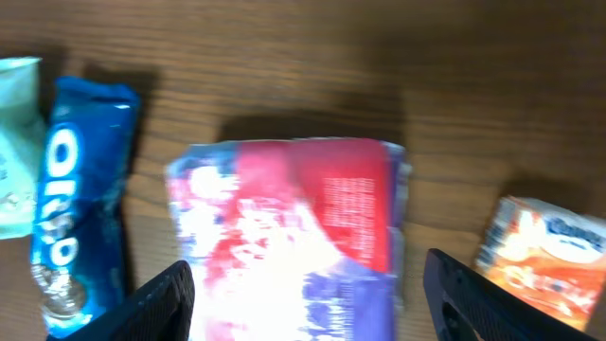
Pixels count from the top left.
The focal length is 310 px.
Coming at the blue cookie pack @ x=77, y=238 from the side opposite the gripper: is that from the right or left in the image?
left
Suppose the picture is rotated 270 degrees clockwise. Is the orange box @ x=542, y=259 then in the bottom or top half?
top
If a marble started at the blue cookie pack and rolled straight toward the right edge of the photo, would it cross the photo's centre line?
yes
